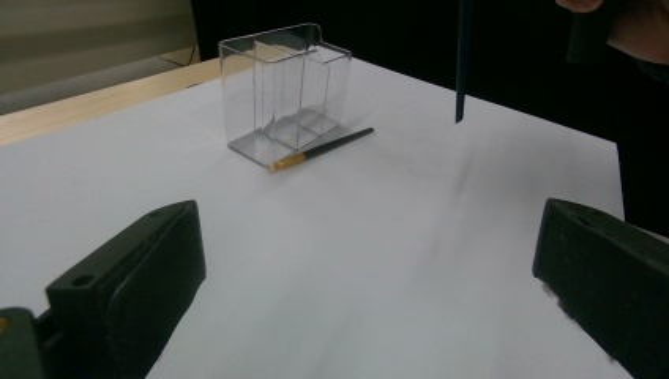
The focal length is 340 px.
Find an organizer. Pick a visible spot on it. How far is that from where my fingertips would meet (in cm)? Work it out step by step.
Where the fingertips would meet: at (365, 209), depth ~ 11.2 cm
Organizer: at (284, 70), depth ~ 27.3 cm
Forward = object depth - fingertip depth = 27.3 - 11.2 = 16.1 cm
Right of the fingertips ~ -4.9 cm
Down from the fingertips ~ -10.2 cm
Straight-line distance = sqrt(forward**2 + right**2 + down**2) = sqrt(16.1**2 + (-4.9)**2 + (-10.2)**2) = 19.7 cm
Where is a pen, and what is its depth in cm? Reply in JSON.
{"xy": [321, 149], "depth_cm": 34.9}
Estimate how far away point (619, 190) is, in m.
0.373
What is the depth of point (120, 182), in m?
0.280
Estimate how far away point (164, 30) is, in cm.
155.4
